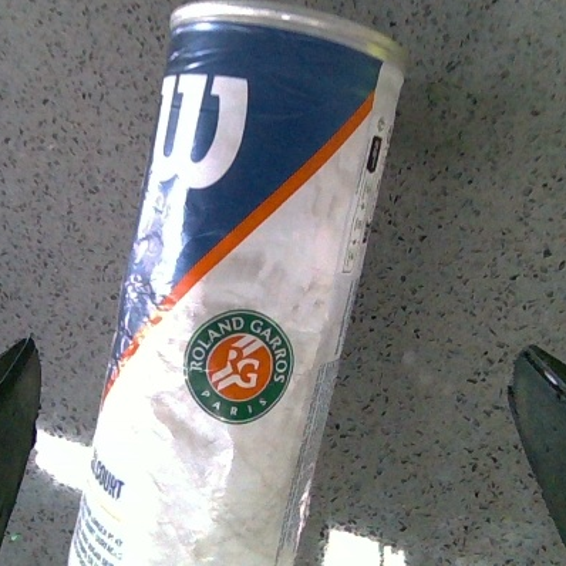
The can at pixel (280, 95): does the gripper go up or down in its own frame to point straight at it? Up.
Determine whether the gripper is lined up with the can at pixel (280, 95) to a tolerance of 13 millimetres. no
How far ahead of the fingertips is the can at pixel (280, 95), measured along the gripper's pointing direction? Approximately 0.061 metres.
